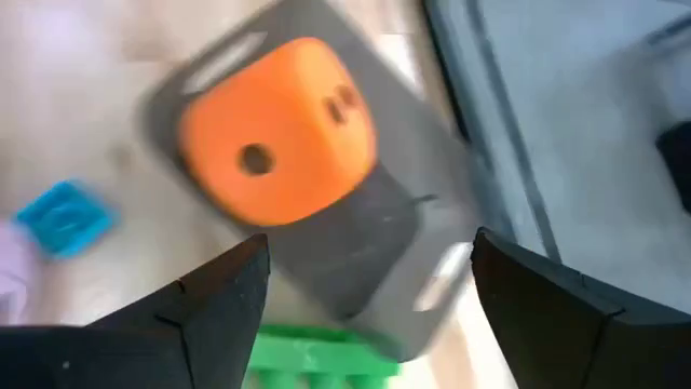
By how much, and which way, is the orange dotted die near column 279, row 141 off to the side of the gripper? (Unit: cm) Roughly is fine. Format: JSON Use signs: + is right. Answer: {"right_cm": -4}
